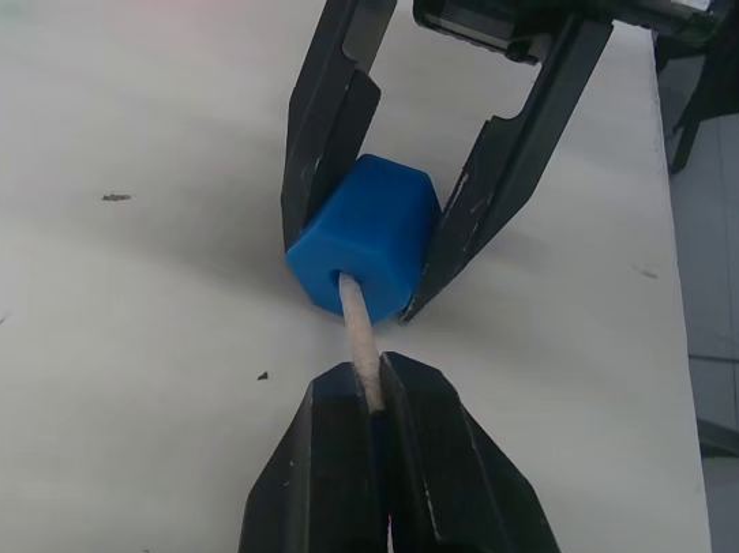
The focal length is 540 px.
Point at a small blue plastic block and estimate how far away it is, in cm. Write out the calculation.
Position in the image: (371, 228)
Endpoints: (314, 221), (423, 257)
Span in the image = √((423 − 314)² + (257 − 221)²) = 115 px
Real span ≈ 2.5 cm
Distance from the camera = focal length × real span ÷ span in the image = 540 × 2.5 ÷ 115 = 11.7 cm
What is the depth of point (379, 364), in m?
0.097
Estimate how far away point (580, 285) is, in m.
0.149
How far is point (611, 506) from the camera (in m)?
0.114
